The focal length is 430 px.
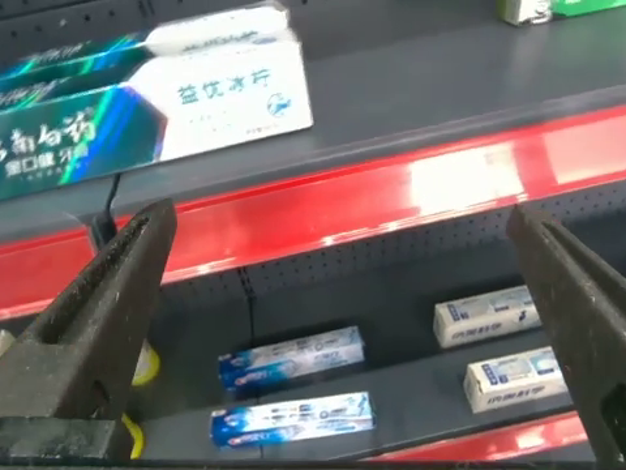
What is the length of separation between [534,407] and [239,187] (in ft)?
1.567

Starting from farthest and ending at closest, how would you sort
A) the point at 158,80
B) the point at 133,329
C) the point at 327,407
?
the point at 327,407 > the point at 158,80 > the point at 133,329

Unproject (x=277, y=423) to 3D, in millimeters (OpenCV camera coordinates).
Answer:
(-41, 215, 483)

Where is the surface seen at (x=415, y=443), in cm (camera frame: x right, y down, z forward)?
(11.9, 24.3, 49.6)

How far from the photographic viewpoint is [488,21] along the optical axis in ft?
1.154

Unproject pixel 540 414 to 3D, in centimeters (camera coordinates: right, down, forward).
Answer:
(27.0, 21.3, 50.6)

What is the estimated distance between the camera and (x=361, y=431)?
50.4 cm

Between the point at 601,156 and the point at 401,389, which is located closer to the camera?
the point at 601,156

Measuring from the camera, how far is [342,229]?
9.02 inches

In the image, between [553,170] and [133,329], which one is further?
[553,170]

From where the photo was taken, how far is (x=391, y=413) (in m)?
0.519

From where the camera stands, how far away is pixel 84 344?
3.05 inches

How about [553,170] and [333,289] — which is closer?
[553,170]

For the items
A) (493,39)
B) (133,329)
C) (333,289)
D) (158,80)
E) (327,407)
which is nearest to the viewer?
(133,329)

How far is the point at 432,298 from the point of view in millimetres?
641

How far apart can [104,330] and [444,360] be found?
544 millimetres

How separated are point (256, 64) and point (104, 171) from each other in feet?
0.331

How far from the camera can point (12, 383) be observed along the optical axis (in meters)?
0.069

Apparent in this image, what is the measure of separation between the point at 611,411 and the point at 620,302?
0.022 metres

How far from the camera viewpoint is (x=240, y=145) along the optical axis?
23.8 cm

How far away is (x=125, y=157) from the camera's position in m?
0.229

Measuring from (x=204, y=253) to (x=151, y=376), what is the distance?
43.4 cm

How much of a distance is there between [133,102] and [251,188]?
0.073m
